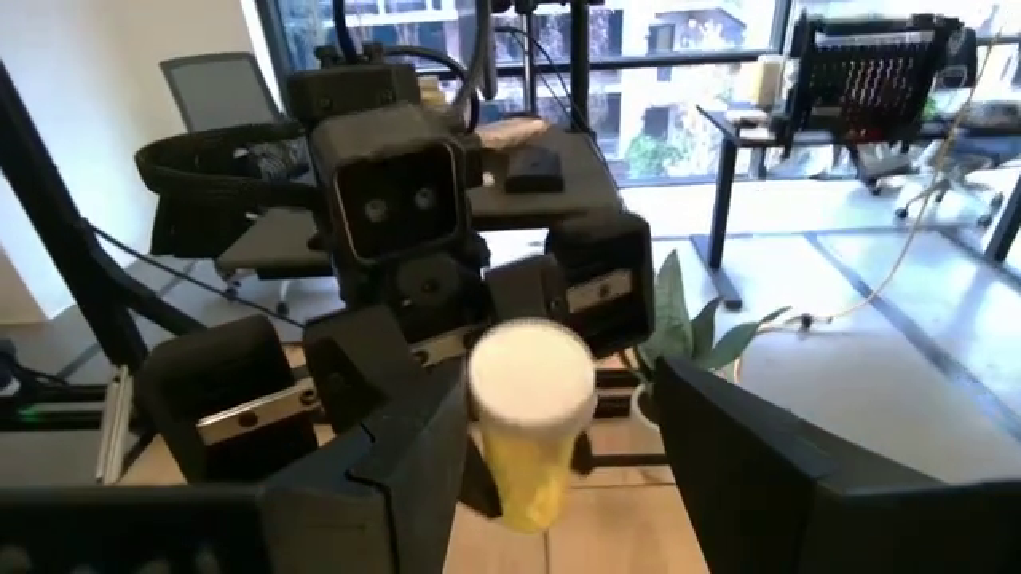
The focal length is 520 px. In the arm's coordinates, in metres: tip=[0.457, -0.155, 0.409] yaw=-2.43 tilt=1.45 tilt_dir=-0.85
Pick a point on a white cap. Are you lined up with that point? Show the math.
White cap: pixel (530, 361)
Where the gripper would land, going straight down: (571, 375)
Error right in the picture ≈ -0.008 m
Error up in the picture ≈ 0.002 m
Picture right, in the arm's axes = (cos(yaw), sin(yaw)) = (cos(-2.43), sin(-2.43)) = (-0.757, -0.653)
Picture up, in the arm's axes = (-sin(yaw), cos(yaw)) = (0.653, -0.757)
Move = error right · picture right + error up · picture up = -0.008 · (-0.757, -0.653) + 0.002 · (0.653, -0.757) = (0.007, 0.004) m
Goal = tip + move = (0.457, -0.155) + (0.007, 0.004) = (0.464, -0.151) m
Length of the move = √(0.007² + 0.004²) = 0.008 m
Lined up (within 0.02 m)? 0.008 < 0.02, so yes
